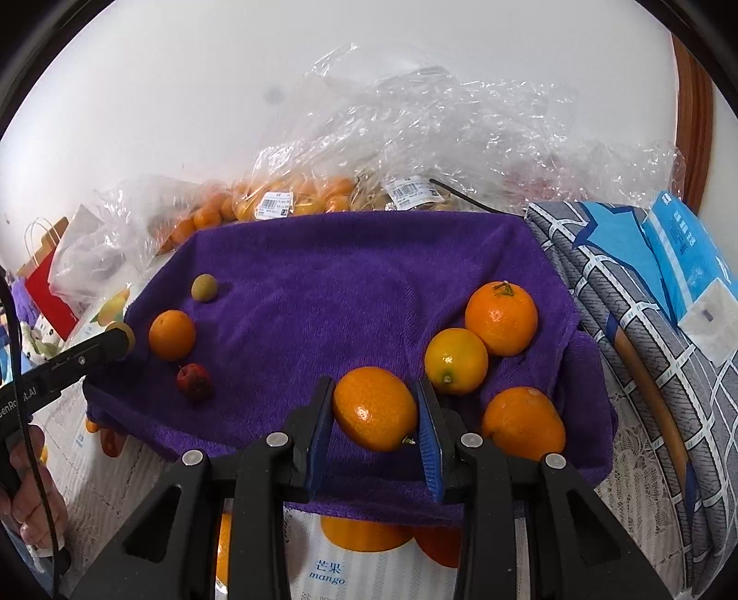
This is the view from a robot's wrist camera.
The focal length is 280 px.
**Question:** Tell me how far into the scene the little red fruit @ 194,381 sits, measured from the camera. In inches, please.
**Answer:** approx. 5.7 inches

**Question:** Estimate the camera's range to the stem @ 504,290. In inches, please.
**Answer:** approx. 5.6 inches

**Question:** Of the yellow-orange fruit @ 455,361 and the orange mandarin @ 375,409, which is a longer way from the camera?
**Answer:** the yellow-orange fruit

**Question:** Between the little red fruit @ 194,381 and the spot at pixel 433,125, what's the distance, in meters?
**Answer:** approx. 0.342 meters

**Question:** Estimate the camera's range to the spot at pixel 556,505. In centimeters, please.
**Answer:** approx. 4.7 centimeters

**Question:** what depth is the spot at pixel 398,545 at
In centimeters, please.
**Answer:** approx. 9.6 centimeters

